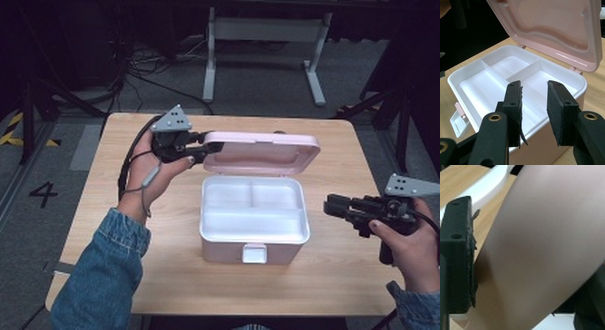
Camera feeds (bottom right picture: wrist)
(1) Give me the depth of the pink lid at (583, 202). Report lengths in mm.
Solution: 66 millimetres.
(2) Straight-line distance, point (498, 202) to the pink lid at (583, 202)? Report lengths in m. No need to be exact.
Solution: 0.47 metres.
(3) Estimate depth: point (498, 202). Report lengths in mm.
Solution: 527 millimetres.
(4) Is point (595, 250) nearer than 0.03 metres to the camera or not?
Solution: No.
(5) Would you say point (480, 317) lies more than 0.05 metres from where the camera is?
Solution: Yes.
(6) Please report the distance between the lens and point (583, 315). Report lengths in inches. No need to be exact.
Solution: 4 inches.
